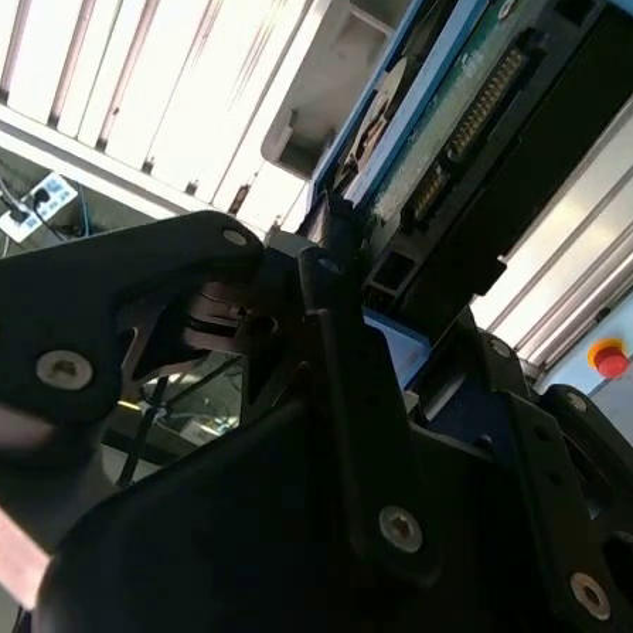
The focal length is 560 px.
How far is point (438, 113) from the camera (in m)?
0.124
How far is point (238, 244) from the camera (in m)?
0.109
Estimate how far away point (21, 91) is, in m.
0.441
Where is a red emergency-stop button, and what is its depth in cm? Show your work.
Position in the image: (609, 360)
Endpoints: (601, 340), (615, 378)
Apparent size = √((615 - 601)² + (378 - 340)²) = 40 px
Real size ≈ 3.7 cm
Depth = focal length · real size / apparent size = 560 · 3.7 / 40 = 51.8 cm
